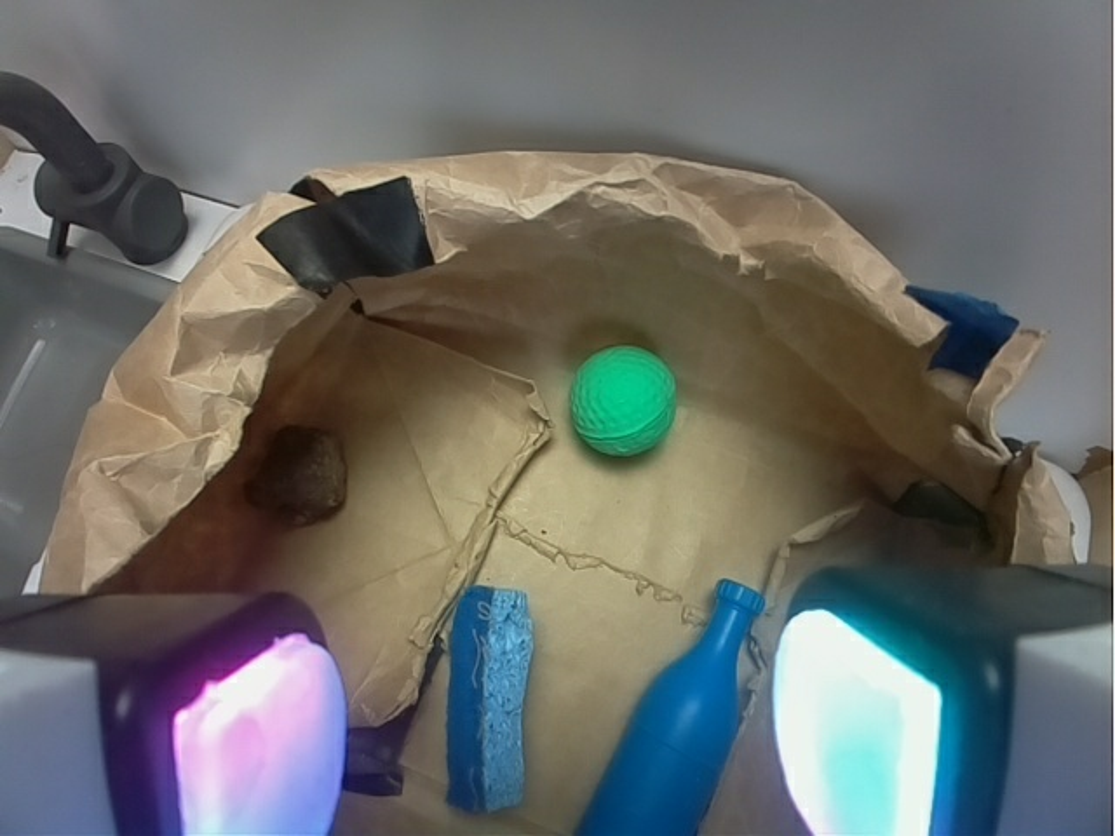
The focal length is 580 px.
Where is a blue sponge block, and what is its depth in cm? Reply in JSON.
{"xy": [490, 699], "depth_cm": 17.7}
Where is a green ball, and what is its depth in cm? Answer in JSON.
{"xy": [622, 401], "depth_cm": 20.1}
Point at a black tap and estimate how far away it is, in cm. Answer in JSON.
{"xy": [105, 183], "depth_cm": 23.9}
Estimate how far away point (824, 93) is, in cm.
14.2
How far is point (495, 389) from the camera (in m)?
0.232
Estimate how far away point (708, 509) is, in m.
0.222
